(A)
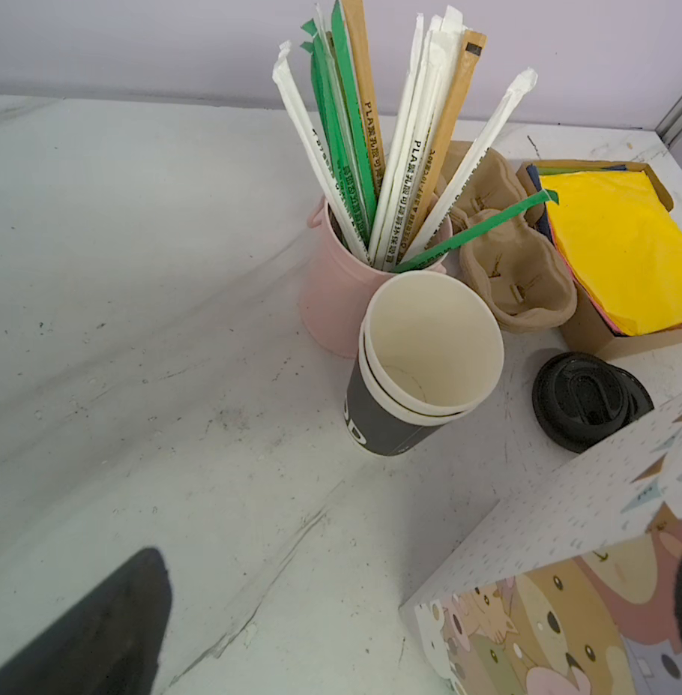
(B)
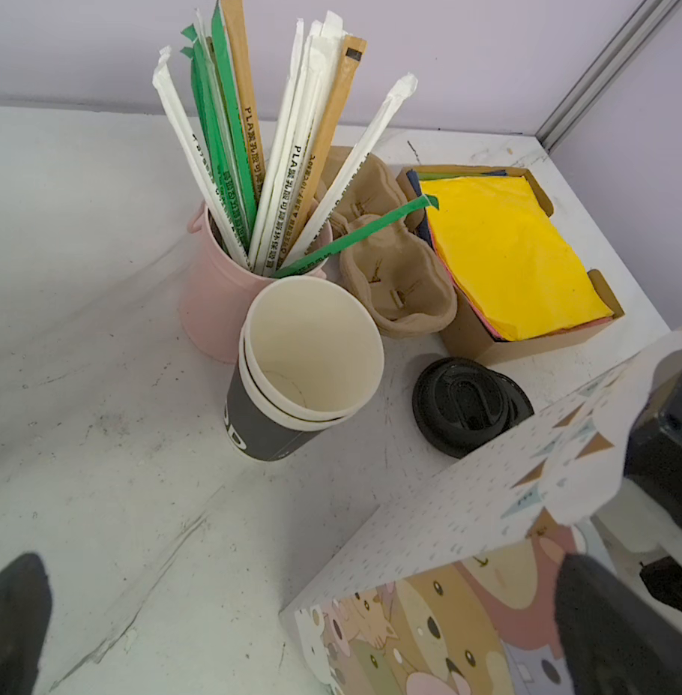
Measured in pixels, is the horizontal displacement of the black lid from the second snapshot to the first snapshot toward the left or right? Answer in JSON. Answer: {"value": "right"}
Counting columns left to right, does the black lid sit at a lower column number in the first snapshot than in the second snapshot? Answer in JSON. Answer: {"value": "no"}
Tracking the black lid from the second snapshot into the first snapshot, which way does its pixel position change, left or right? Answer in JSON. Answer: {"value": "right"}
